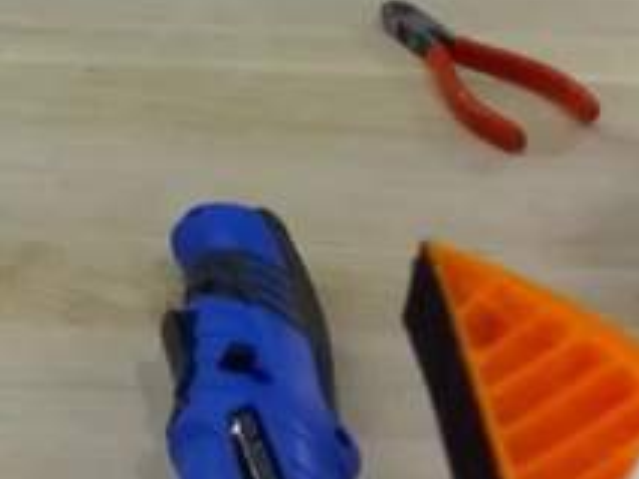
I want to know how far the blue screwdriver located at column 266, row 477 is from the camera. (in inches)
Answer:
Around 11.8 in
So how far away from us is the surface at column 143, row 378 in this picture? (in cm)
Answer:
Around 38.1 cm
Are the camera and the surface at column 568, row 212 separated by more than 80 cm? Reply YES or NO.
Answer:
NO
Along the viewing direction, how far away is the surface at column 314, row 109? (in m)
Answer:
Around 0.521 m
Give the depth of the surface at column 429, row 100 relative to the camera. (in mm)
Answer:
Around 534 mm
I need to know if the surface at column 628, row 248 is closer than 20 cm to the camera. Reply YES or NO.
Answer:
NO
